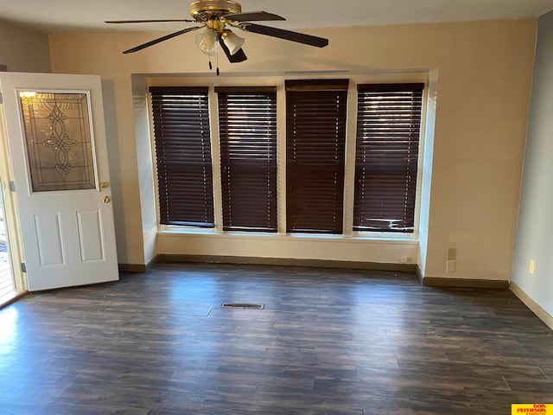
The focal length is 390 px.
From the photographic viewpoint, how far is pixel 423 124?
4.16 m

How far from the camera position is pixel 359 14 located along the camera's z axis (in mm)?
3334

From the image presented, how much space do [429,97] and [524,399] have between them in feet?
9.27

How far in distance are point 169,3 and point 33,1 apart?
3.43 ft

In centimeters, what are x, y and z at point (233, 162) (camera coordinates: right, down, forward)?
(-51, -53, 461)

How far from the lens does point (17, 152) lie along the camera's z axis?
12.1 feet

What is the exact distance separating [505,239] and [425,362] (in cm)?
183

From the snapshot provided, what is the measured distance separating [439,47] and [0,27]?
4058 millimetres

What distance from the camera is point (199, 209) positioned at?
15.7ft

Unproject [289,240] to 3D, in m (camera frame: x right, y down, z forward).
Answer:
(0.15, 0.40, 4.69)

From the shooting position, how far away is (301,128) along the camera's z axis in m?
4.38

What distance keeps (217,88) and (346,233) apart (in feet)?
7.32

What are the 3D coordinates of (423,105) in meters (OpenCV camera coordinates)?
(1.56, -1.07, 4.12)

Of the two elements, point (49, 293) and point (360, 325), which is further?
point (49, 293)

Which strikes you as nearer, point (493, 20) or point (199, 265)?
point (493, 20)

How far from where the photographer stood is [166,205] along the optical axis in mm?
4812

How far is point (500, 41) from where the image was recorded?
3.56 metres

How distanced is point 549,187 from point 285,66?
263 centimetres

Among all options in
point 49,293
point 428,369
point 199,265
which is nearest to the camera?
point 428,369

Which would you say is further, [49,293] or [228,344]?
[49,293]

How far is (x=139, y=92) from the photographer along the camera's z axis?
435 centimetres

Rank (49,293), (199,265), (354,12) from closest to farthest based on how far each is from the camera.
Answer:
1. (354,12)
2. (49,293)
3. (199,265)

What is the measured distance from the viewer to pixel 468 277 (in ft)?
13.2
